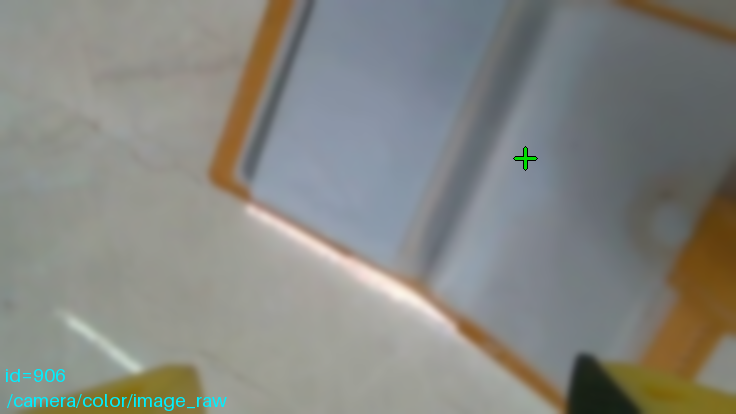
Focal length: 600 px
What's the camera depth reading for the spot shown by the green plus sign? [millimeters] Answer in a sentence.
Judging by eye, the spot shown by the green plus sign is 165 mm from the camera.
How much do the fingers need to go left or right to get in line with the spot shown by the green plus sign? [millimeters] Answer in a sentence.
The lateral move that lines the hand up with the spot shown by the green plus sign is 38 mm to the right.
